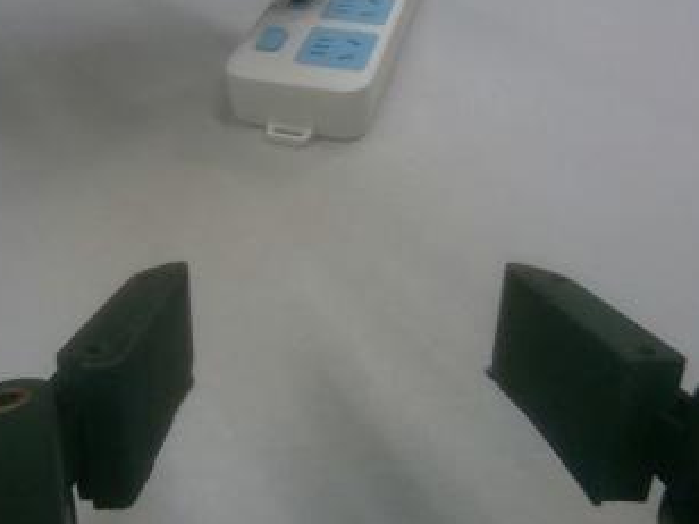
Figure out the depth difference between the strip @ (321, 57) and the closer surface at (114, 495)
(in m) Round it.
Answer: 0.16 m.
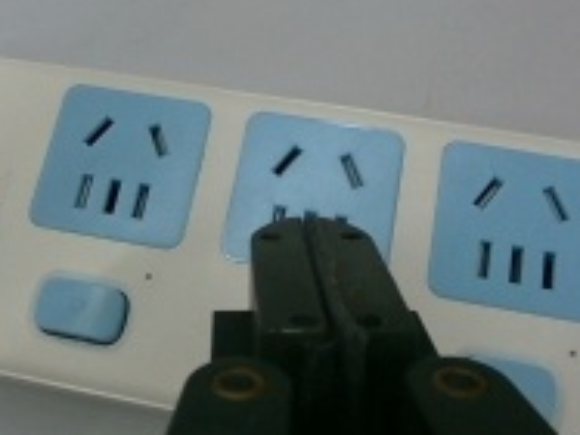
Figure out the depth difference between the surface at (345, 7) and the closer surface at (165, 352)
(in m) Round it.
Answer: 0.06 m.
